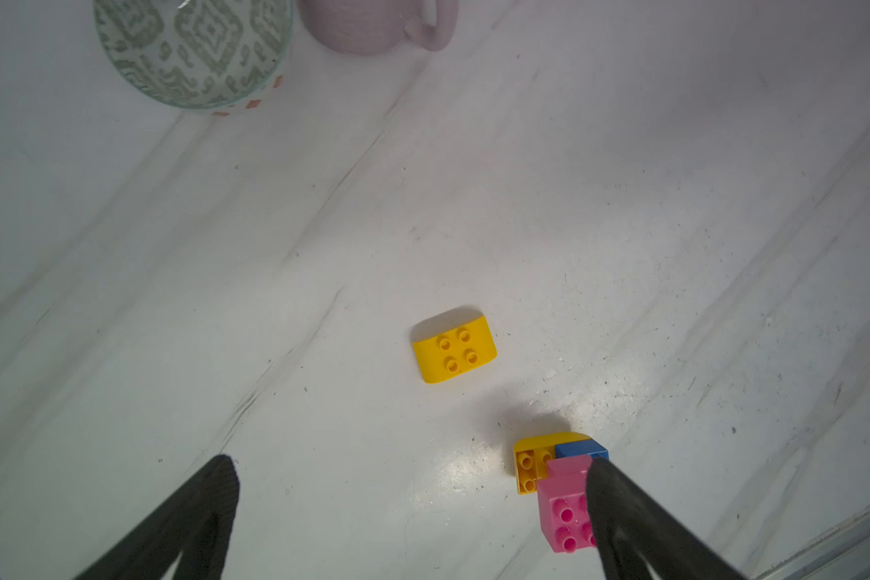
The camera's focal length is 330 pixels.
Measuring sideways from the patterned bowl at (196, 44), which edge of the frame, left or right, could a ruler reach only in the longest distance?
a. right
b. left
a
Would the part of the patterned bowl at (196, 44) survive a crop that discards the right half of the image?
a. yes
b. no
a
